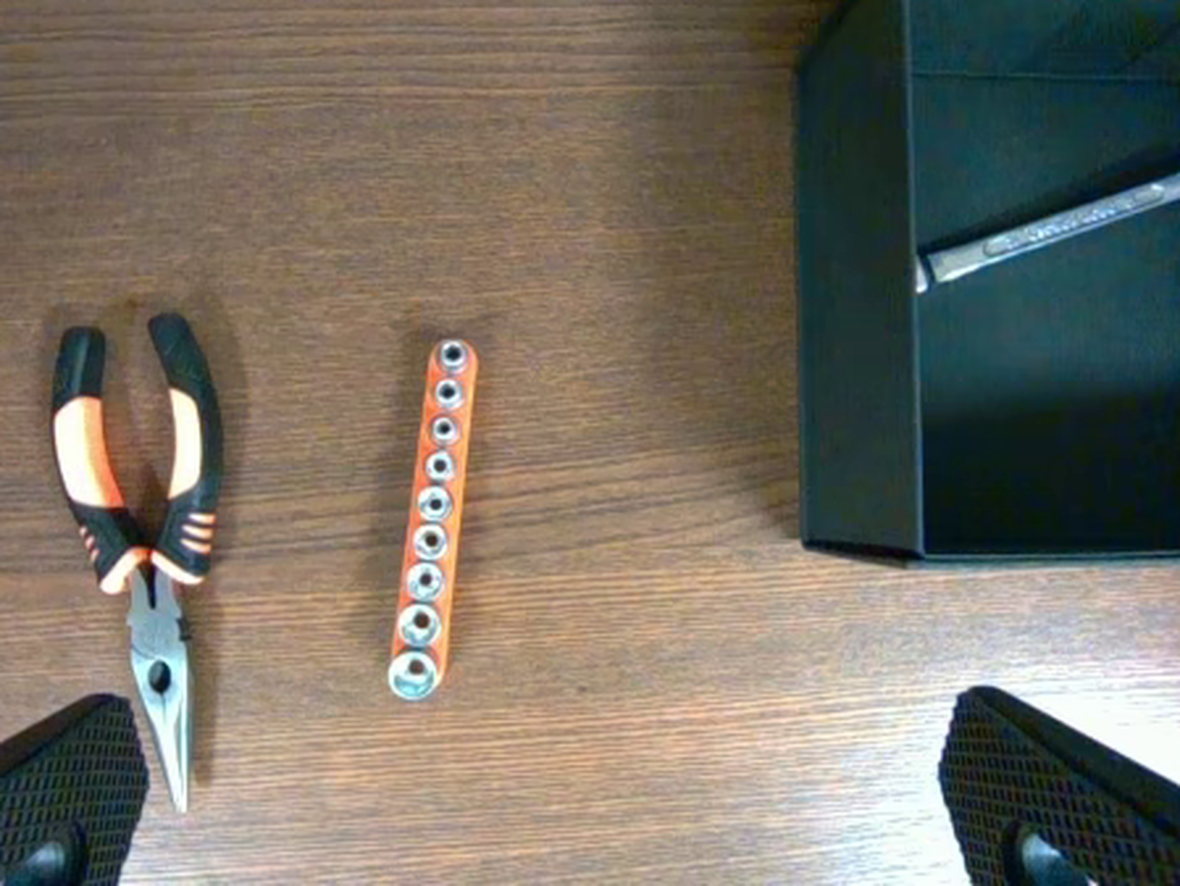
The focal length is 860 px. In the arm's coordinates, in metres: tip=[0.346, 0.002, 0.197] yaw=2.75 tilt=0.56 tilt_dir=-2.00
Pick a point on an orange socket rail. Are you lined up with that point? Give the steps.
Orange socket rail: at (429, 519)
Where the gripper would land: (530, 589)
Offset right in the picture: about -0.034 m
Offset up in the picture: about 0.025 m
Picture right, in the arm's axes = (cos(yaw), sin(yaw)) = (cos(2.75), sin(2.75)) = (-0.924, 0.382)
Picture up, in the arm's axes = (-sin(yaw), cos(yaw)) = (-0.382, -0.924)
Move = offset right * picture right + offset up * picture up = -0.034 * (-0.924, 0.382) + 0.025 * (-0.382, -0.924) = (0.022, -0.036) m
Goal = tip + move = (0.346, 0.002) + (0.022, -0.036) = (0.368, -0.034) m
Length of the move = sqrt(0.022^2 + (-0.036)^2) = 0.042 m
Lined up (within 0.02 m)? 0.042 >= 0.02, so no
